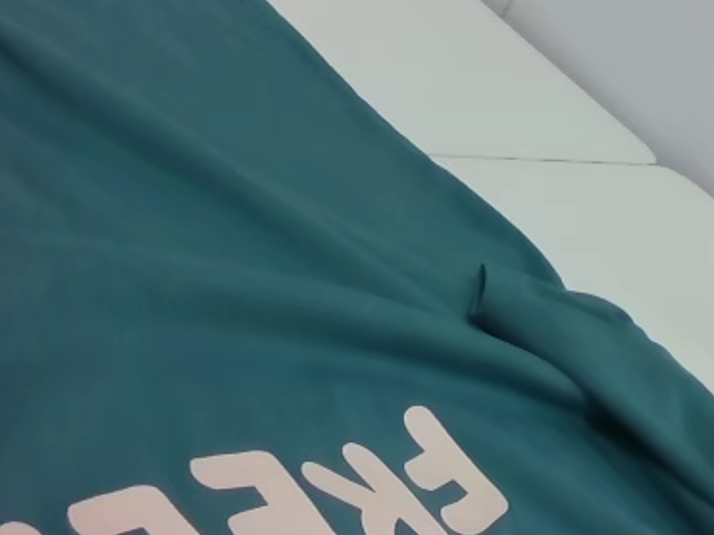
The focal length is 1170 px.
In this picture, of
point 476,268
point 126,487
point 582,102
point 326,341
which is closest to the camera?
point 126,487

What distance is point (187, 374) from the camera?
353 millimetres

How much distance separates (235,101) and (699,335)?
10.42 inches

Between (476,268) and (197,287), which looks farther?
(476,268)

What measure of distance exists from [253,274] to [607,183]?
1.256ft

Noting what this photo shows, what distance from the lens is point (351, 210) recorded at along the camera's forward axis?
0.496 m

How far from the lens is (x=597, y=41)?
0.885 m

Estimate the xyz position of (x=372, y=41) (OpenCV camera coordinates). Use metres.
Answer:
(0.009, -0.137, 0.710)

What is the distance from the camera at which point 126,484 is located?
0.305m

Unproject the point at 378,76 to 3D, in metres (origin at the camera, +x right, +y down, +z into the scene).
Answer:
(0.012, -0.109, 0.668)

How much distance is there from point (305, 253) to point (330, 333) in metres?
0.048

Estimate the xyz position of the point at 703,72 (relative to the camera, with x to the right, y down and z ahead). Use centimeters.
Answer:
(24.8, -14.0, 83.0)

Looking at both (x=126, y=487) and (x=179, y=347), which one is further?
(x=179, y=347)

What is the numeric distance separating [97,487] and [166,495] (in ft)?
0.062

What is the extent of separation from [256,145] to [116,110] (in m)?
0.075

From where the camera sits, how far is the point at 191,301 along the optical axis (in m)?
0.377

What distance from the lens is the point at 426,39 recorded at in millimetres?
772

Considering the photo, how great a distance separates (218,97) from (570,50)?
17.75 inches

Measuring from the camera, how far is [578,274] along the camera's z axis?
0.579 m

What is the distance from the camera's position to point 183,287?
378 mm

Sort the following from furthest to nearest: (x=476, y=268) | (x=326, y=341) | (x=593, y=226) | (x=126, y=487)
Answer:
(x=593, y=226), (x=476, y=268), (x=326, y=341), (x=126, y=487)

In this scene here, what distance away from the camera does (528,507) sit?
15.20 inches

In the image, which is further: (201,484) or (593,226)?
(593,226)
